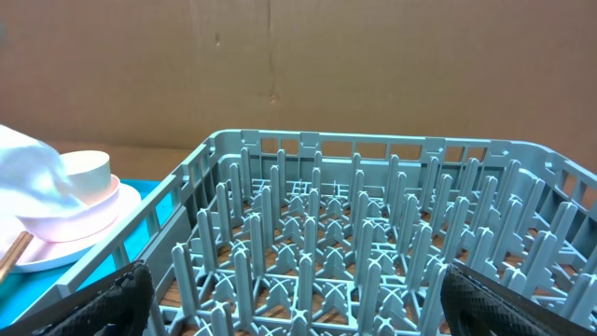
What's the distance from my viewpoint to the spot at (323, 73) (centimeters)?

55.0

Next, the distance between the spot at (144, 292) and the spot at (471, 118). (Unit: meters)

0.591

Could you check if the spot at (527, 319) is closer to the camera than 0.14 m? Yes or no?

yes

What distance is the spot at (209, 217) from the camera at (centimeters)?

30.3

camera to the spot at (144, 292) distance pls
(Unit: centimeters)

9.0

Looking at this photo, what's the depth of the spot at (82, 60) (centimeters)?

62.6

